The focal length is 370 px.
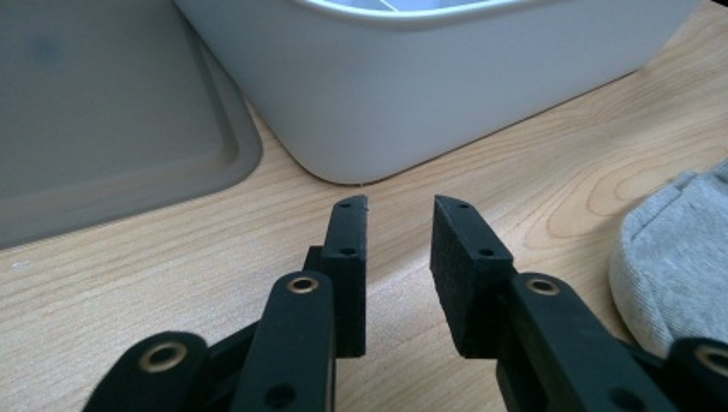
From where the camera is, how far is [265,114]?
0.173 metres

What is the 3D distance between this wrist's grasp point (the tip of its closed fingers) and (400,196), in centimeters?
5.5

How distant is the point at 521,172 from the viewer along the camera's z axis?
7.36 inches

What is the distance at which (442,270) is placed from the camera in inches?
3.72

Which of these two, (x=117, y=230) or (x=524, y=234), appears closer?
(x=117, y=230)

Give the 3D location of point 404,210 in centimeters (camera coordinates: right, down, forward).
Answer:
(1.7, 0.2, 16.2)

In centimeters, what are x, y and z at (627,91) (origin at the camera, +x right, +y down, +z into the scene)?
(18.1, -7.9, 25.4)

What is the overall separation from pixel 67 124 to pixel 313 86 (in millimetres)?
124

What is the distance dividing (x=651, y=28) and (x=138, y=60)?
11.80 inches

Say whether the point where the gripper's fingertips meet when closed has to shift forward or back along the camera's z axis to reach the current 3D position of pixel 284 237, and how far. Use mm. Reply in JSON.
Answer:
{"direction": "forward", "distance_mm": 32}

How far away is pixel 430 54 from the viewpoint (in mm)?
122

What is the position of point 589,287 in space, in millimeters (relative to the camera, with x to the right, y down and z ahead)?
(89, 32, 147)

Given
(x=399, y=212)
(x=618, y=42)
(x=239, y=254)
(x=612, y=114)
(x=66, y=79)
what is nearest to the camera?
(x=239, y=254)

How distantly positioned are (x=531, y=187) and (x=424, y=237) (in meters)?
0.066

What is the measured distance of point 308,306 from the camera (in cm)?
6.4

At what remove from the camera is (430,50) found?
0.397 ft

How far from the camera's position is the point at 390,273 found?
0.141 m

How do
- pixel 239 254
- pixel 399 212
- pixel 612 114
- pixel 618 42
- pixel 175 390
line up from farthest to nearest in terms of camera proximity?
pixel 612 114 → pixel 618 42 → pixel 399 212 → pixel 239 254 → pixel 175 390

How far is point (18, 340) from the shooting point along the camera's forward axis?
11.1 centimetres

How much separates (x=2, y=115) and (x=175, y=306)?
13.0cm

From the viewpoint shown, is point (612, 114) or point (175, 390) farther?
point (612, 114)

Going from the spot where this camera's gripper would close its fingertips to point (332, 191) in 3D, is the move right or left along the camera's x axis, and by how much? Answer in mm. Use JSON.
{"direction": "left", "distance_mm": 24}

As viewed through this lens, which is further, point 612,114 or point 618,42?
point 612,114

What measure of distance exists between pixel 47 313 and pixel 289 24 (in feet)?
0.389

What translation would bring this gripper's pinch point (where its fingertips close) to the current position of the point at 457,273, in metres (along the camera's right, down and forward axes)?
(0.011, 0.008, -0.031)

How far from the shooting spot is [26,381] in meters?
0.104

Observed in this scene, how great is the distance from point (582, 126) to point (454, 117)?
10.7 cm
